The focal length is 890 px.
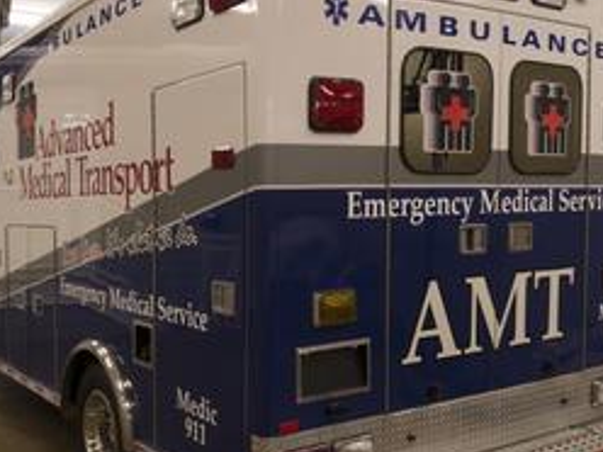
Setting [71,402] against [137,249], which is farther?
[71,402]

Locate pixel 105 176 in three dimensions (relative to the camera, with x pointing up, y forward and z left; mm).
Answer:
(240, 4150, 926)

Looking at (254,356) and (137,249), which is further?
(137,249)

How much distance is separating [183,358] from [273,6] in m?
1.42

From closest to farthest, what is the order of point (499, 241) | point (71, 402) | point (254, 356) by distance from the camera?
point (254, 356), point (499, 241), point (71, 402)

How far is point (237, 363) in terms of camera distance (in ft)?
10.6

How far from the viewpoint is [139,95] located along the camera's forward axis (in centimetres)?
388

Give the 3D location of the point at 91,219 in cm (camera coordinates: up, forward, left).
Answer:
(3, 433, 104)

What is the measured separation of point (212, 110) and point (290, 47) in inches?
16.2

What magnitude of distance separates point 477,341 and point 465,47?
117 cm

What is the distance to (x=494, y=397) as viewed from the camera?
3846 mm

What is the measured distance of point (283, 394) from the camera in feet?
10.3

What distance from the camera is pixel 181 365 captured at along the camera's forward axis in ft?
11.8

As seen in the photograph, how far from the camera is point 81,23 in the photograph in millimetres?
4416

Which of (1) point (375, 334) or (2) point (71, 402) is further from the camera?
(2) point (71, 402)

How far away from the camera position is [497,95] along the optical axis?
12.6 feet

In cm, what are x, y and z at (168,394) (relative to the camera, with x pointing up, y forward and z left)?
(-71, 368, 56)

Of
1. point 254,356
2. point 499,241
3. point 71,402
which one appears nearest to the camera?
point 254,356

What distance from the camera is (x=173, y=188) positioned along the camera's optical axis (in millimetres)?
3605

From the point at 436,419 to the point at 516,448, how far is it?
0.49m

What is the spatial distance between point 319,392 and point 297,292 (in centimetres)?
38

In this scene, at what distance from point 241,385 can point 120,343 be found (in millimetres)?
1080

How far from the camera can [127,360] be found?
13.2ft
